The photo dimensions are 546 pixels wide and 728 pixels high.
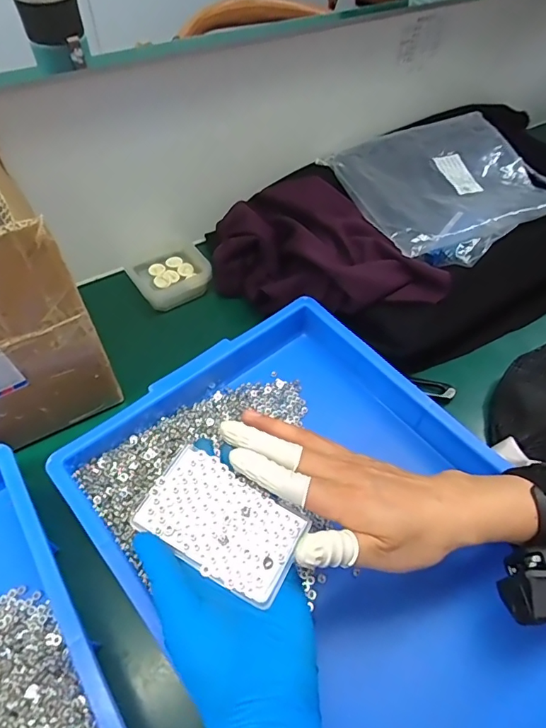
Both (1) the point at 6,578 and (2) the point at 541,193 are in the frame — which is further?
(2) the point at 541,193

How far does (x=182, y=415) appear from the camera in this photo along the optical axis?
44.6 centimetres

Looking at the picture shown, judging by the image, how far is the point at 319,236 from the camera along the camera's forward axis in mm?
489

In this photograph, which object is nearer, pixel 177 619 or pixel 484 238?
pixel 177 619

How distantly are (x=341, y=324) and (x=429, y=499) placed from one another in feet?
0.709

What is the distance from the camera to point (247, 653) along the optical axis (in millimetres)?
245

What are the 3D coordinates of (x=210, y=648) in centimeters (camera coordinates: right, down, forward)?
(-3.1, 14.2, 24.3)

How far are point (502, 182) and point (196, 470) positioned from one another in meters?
0.540

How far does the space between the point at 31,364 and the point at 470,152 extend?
0.574 meters

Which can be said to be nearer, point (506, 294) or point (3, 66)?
point (506, 294)

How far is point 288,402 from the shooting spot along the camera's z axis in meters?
0.465

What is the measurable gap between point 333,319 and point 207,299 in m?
0.162

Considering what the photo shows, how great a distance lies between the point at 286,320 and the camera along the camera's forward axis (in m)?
0.488

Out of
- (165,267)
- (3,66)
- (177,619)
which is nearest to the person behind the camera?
(177,619)

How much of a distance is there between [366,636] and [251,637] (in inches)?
6.09

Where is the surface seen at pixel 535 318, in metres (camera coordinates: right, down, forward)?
(0.309, -0.054, 0.547)

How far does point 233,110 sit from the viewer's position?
575 millimetres

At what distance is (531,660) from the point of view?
36.5 centimetres

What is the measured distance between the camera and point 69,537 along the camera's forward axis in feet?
1.308

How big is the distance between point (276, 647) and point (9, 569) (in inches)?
9.57

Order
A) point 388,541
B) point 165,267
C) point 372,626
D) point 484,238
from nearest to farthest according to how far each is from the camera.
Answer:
point 388,541 → point 372,626 → point 484,238 → point 165,267

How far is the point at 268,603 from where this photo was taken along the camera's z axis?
0.882 ft

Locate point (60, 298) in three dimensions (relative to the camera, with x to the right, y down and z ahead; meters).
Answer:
(-0.153, -0.047, 0.339)
